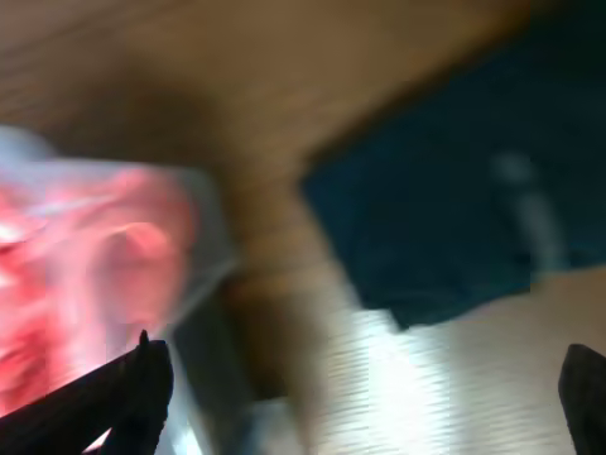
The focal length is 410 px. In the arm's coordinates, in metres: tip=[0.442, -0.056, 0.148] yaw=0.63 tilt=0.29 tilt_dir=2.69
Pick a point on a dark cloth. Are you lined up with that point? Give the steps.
Dark cloth: pixel (519, 190)
Going straight down, the gripper lands at: (401, 244)
Gap right in the image ≈ 0.064 m
Gap up in the image ≈ 0.032 m
Image right, in the arm's axes = (cos(yaw), sin(yaw)) = (cos(0.63), sin(0.63)) = (0.808, 0.589)
Image up, in the arm's axes = (-sin(yaw), cos(yaw)) = (-0.589, 0.808)
Move = gap right × image right + gap up × image up = 0.064 × (0.808, 0.589) + 0.032 × (-0.589, 0.808) = (0.033, 0.064) m
Target = tip + move = (0.442, -0.056) + (0.033, 0.064) = (0.475, 0.008) m
Length of the move = √(0.033² + 0.064²) = 0.072 m
Lined up (within 0.02 m)? 0.072 ≥ 0.02, so no
